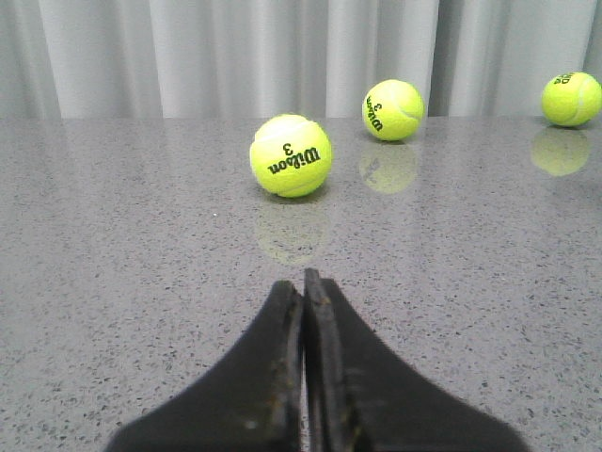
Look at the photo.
camera to point (517, 304) distance pls
Use a full sentence.
The distance from the camera to point (517, 304) is 25.2 centimetres.

What's the distance from my viewpoint to point (341, 153)? Use a full sentence.
In this image, the depth of point (341, 153) is roughly 50.3 centimetres.

Range to point (476, 212)? Use a full sentence.
Point (476, 212) is at a depth of 36.0 centimetres.

Can you tell how far point (190, 332) is from the camera? Use a full sentence.
Seen from the camera, point (190, 332) lies at a depth of 23.5 centimetres.

Has point (166, 312) got more than 52 centimetres of space between it and the camera? Return a boolean.
false

what depth is point (29, 334) at
Use a full sentence.
Along the camera's viewing axis, point (29, 334) is 23.7 centimetres out.

distance camera point (581, 239)
Use a full sentence.
The depth at point (581, 239) is 31.6 centimetres.

